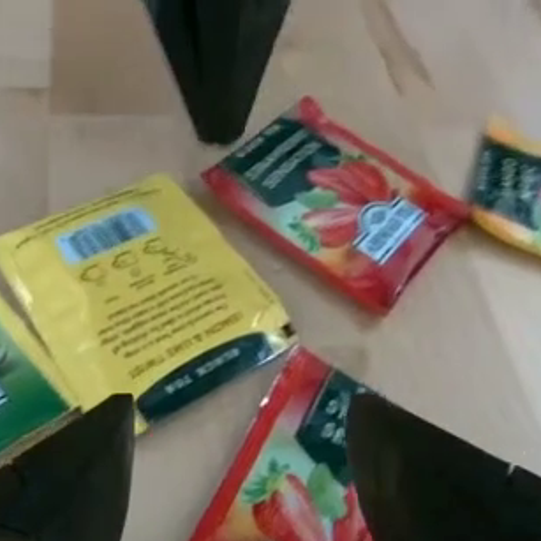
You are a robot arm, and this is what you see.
After img = np.fliplr(img), which side of the red sachet located at (342, 208) is the yellow sachet located at (159, 318) on, left or right?
right
If you cut the photo vertically between the red sachet located at (342, 208) and the yellow sachet located at (159, 318), would the yellow sachet located at (159, 318) be on the right-hand piece?
no
